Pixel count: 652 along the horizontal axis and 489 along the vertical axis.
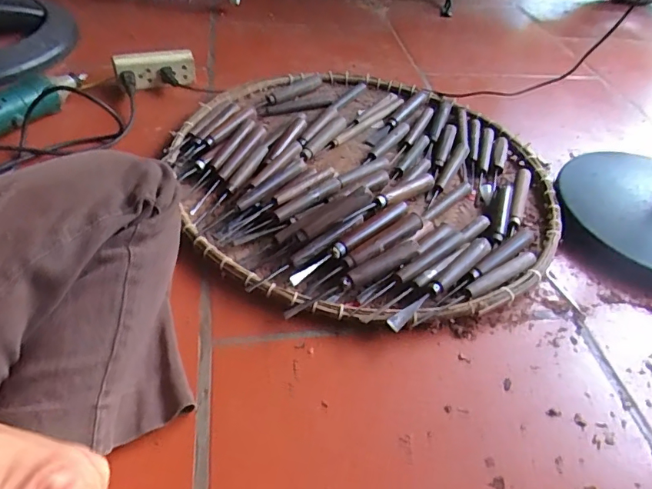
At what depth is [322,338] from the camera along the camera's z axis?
0.498m

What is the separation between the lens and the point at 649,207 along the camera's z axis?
0.637m

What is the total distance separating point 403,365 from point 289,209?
0.748 ft

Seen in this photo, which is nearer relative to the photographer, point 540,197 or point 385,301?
point 385,301

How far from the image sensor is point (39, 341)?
0.348 metres

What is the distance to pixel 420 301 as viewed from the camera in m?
0.507

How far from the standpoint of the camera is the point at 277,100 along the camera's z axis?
2.657 ft

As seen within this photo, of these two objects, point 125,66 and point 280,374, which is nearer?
point 280,374

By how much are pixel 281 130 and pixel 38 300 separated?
0.461 meters

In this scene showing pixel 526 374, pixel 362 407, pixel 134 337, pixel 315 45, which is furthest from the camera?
pixel 315 45

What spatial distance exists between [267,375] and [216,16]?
2.956 ft

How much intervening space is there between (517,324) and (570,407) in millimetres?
101

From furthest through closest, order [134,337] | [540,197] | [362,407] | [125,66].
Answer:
[125,66] → [540,197] → [362,407] → [134,337]

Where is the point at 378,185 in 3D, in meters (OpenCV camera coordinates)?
(0.072, -0.081, 0.655)

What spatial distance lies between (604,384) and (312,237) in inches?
13.44

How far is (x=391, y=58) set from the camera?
0.952 m

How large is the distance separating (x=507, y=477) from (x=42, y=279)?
405 millimetres

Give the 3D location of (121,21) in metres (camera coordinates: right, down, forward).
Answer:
(-0.476, -0.519, 1.113)

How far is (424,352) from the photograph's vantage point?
0.496 meters

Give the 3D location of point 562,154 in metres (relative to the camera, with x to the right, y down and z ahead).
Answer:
(0.388, -0.147, 0.784)

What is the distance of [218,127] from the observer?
69.1 cm

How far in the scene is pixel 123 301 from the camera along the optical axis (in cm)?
37.5

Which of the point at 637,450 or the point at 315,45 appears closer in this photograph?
the point at 637,450
